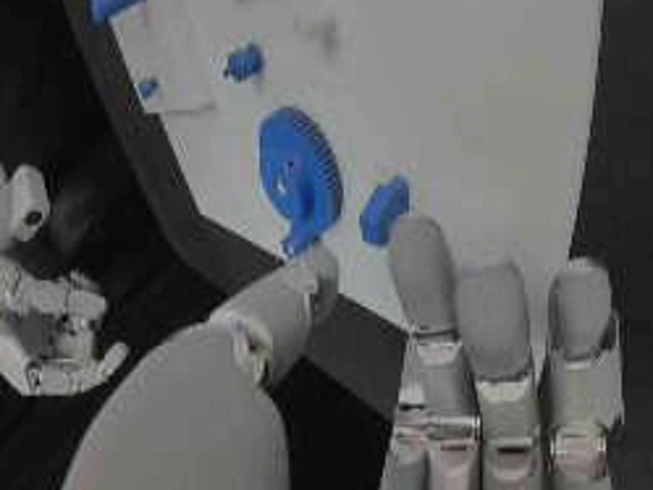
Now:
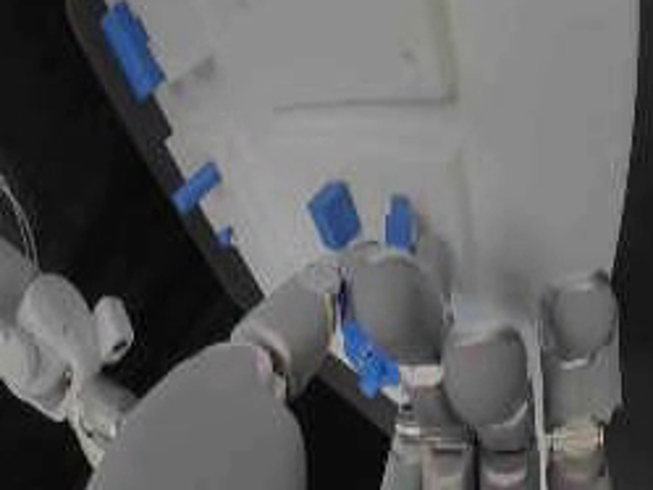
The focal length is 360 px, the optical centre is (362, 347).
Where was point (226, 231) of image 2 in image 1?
[149, 85]
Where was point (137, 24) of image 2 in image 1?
out of view
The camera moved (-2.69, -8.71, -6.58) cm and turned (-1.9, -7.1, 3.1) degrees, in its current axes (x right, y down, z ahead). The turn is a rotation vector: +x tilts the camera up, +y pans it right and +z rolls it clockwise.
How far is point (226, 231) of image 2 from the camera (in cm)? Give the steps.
In image 1: (149, 85)
Lens distortion: too large to triangulate
Depth: about 31.8 cm
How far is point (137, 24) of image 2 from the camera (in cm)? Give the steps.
In image 1: out of view, so can't triangulate
Depth: about 17.9 cm
